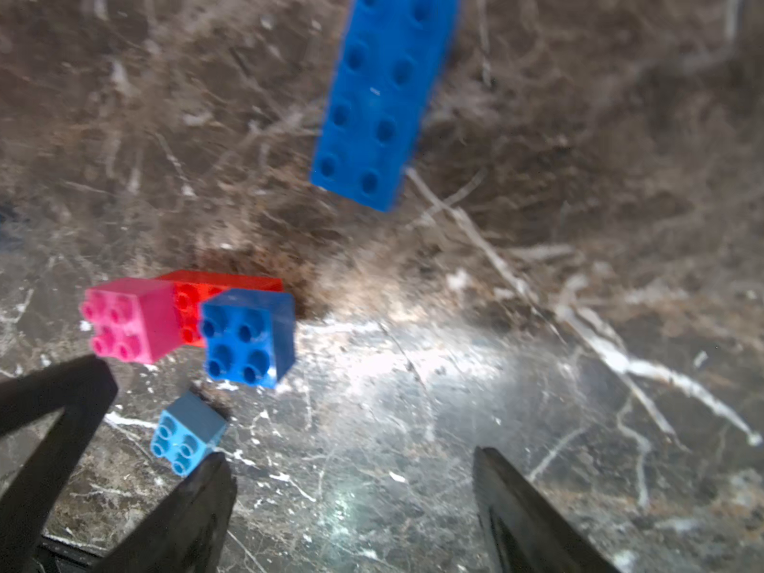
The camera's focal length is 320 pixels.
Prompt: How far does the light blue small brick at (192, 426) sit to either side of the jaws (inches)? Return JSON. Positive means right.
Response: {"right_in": -3.6}

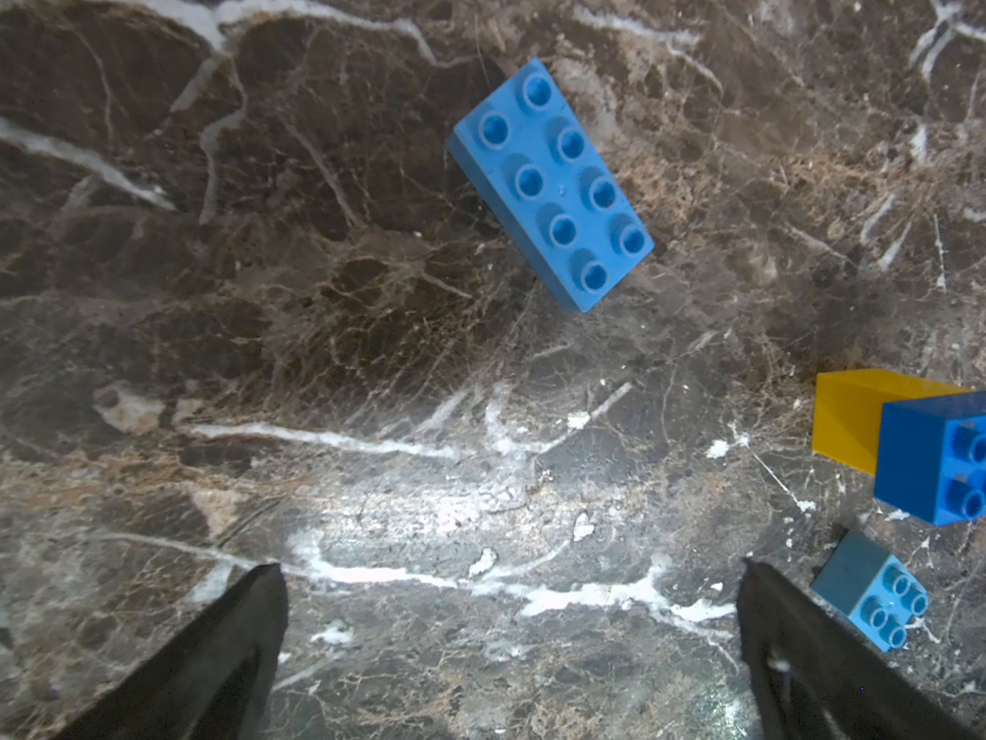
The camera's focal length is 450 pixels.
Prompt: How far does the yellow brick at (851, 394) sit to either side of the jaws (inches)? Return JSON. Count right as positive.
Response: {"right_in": 5.2}

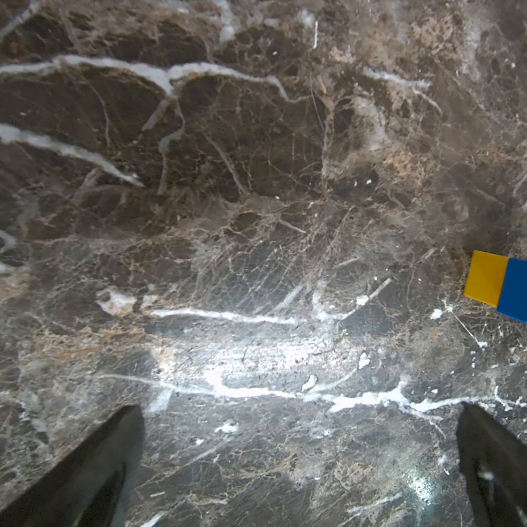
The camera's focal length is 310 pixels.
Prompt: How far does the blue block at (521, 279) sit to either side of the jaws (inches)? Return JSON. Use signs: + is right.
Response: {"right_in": 5.0}

